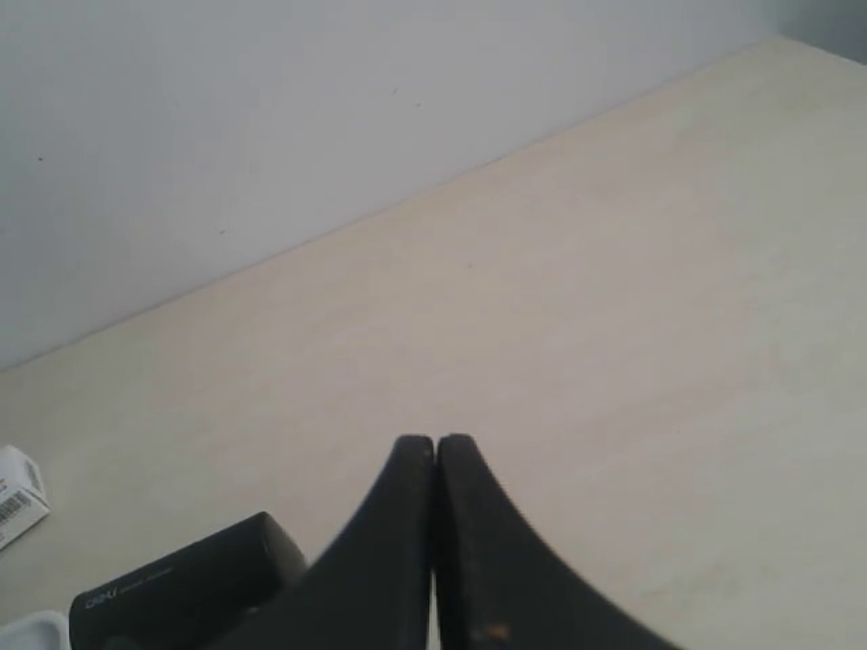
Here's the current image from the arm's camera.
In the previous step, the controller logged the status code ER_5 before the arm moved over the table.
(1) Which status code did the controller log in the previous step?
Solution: The controller logged the status code ER_5.
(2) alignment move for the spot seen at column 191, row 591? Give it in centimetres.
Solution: 10.7 to the left, 15.3 down
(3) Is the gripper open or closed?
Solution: The gripper is closed.
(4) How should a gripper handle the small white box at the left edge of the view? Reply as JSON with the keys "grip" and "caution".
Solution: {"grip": "hold it gently by two opposite sides", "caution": "avoid squeezing hard enough to crush it"}
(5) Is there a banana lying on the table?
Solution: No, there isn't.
